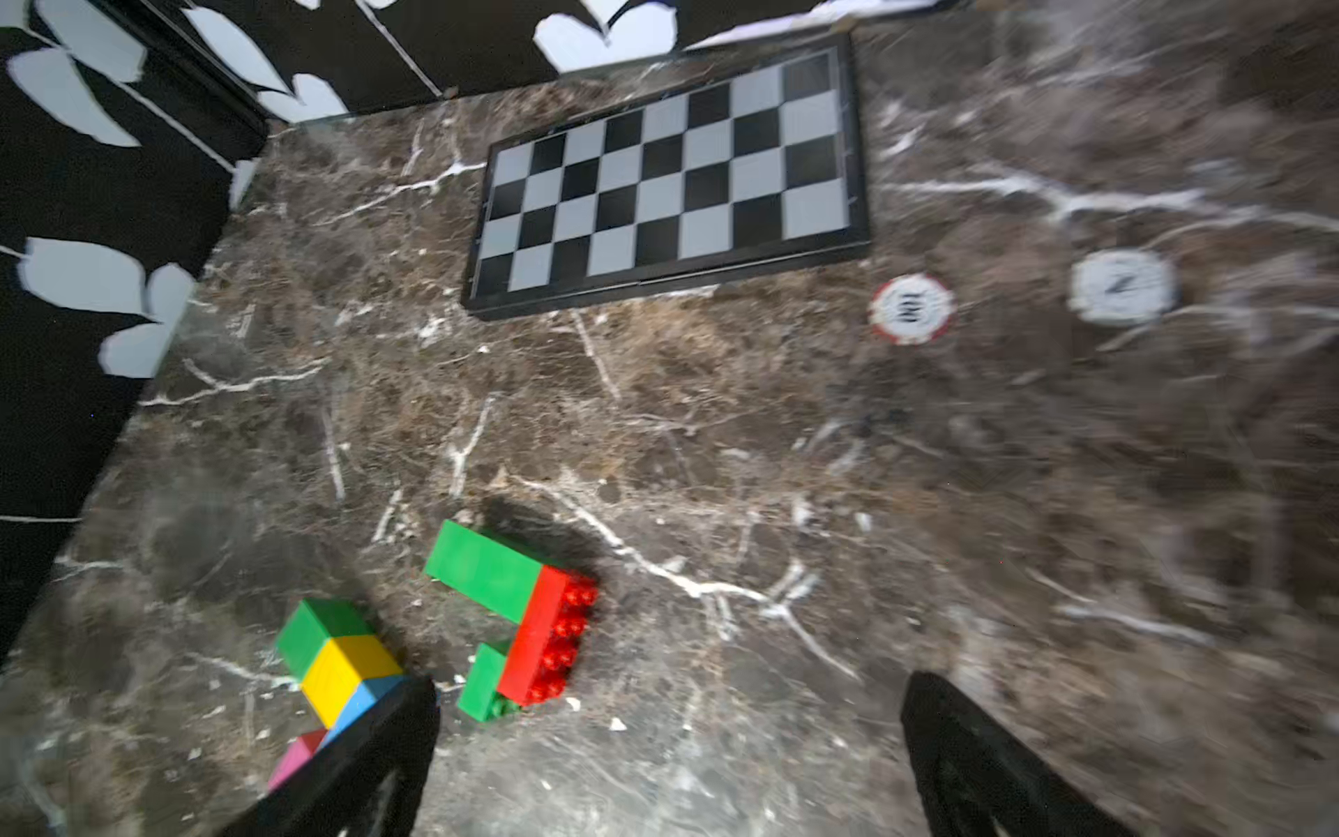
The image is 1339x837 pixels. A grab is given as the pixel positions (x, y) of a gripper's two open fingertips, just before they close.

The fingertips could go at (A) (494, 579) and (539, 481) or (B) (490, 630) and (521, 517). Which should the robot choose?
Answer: B

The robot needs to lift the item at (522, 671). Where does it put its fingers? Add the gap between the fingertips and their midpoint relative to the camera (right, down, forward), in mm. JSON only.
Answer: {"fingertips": [[474, 612], [544, 534]], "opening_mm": 62, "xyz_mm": [-94, 82, 287]}

